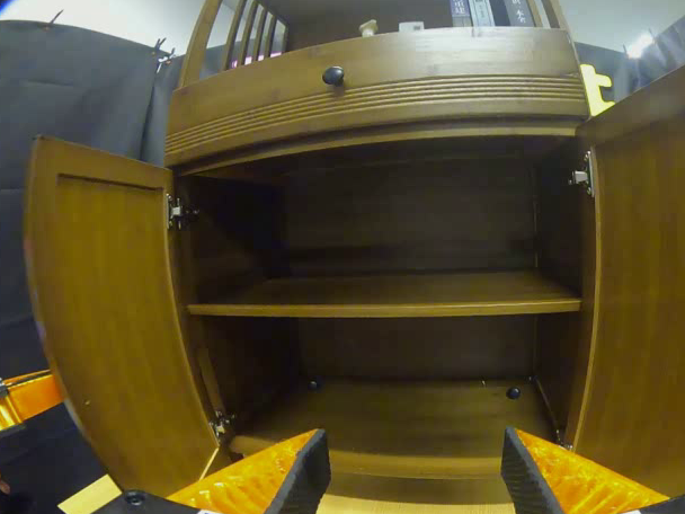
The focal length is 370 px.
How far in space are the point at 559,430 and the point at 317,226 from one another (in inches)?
24.66

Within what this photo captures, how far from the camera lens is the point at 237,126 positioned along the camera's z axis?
0.42 metres

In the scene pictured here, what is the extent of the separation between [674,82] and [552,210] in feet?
1.23

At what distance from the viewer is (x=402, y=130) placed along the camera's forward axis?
14.19 inches

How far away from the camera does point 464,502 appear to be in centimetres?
41.2

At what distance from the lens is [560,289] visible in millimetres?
397

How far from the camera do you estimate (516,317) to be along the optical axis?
666mm

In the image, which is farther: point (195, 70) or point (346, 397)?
point (346, 397)

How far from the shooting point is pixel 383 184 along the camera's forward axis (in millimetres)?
712

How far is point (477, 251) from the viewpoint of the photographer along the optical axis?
663 millimetres

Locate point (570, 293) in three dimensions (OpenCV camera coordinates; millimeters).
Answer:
(271, 47, 368)

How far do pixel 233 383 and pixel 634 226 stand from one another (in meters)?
0.64

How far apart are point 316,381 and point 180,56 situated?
1281mm

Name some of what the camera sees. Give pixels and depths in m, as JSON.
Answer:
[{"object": "shoe cabinet", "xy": [382, 107], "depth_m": 0.359}, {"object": "round dark knob", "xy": [334, 76], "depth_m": 0.360}]

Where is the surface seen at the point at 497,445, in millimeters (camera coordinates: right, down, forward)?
(232, 341, 460)

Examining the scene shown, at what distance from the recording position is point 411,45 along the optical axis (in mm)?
347

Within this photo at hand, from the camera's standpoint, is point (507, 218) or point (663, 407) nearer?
point (663, 407)

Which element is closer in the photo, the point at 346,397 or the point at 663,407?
the point at 663,407
